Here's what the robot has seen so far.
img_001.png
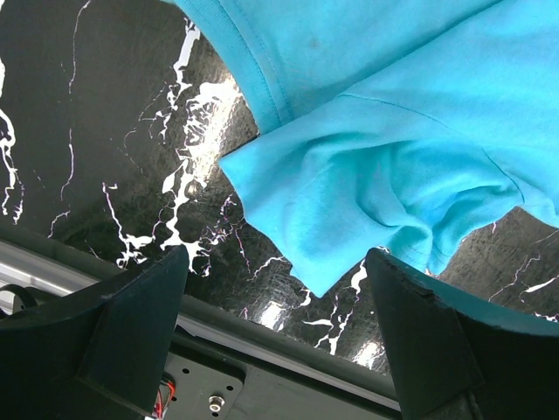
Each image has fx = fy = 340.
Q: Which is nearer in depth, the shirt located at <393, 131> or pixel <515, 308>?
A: shirt located at <393, 131>
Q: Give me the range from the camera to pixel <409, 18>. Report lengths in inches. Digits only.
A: 6.7
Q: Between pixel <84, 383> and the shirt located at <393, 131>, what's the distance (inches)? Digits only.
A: 6.5
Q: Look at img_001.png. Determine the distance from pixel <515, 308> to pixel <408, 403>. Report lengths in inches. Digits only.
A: 7.4
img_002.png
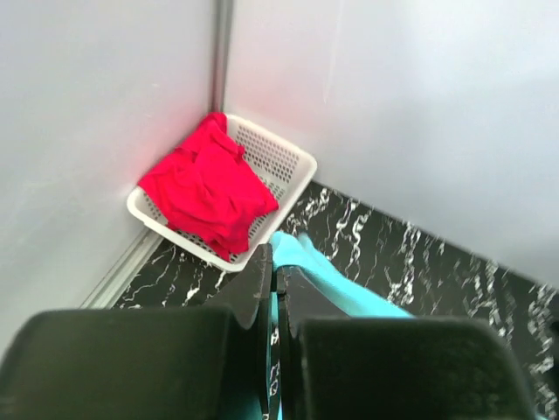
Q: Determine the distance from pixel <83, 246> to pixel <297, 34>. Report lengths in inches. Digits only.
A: 20.6
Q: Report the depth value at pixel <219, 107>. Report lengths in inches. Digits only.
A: 31.3
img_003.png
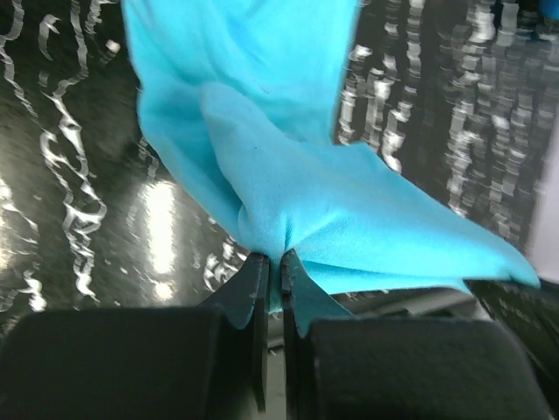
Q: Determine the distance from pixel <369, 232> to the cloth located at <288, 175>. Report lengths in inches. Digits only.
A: 1.8
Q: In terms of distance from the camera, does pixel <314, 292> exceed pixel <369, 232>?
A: no
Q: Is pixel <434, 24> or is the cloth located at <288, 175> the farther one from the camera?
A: pixel <434, 24>
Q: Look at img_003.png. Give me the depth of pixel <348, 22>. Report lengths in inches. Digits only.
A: 13.0
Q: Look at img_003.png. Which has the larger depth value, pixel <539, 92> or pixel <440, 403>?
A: pixel <539, 92>
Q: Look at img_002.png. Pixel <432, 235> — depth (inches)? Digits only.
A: 33.7
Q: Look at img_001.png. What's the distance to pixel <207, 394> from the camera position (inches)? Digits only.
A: 11.8
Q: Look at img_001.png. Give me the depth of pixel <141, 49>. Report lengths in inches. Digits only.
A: 7.6
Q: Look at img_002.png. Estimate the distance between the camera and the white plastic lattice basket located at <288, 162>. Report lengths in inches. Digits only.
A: 31.8
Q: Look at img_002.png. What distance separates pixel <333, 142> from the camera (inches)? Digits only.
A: 30.1
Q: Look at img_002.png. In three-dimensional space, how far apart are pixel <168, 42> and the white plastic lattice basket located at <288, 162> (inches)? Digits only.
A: 14.6
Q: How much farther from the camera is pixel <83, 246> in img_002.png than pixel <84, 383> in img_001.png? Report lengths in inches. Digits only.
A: 19.0
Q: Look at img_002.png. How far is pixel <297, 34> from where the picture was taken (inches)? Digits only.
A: 24.2
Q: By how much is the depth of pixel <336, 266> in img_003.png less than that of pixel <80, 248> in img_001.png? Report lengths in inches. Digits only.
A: 3.8
